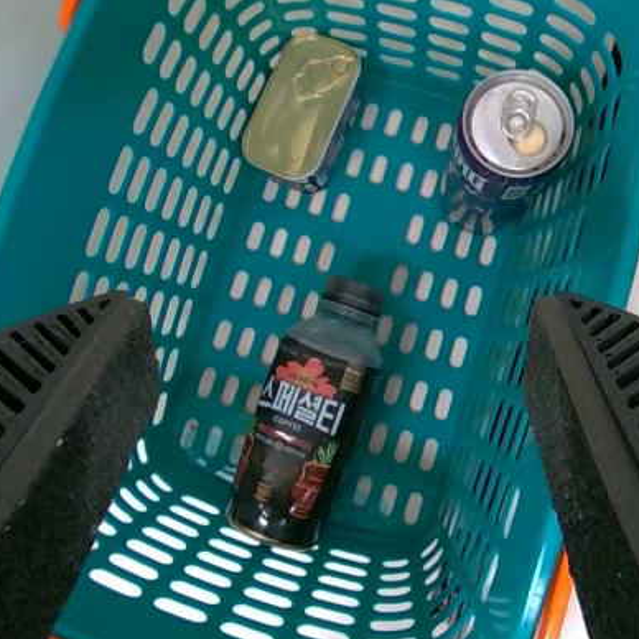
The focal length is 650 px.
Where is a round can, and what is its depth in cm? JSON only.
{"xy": [514, 127], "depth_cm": 31.5}
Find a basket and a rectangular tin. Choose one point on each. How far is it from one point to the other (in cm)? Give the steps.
Basket: at (30, 221), depth ≈ 27.8 cm
Rectangular tin: at (302, 106), depth ≈ 43.2 cm
Offset across the image ≈ 13.0 cm
Depth offset = 43.2 - 27.8 = 15.4 cm
Straight-line distance = sqrt(offset across the image^2 + depth offset^2) = sqrt(13.0^2 + 15.4^2) = 20.2 cm
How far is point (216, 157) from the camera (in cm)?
42.0
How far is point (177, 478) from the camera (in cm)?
43.0
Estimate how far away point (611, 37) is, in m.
0.325
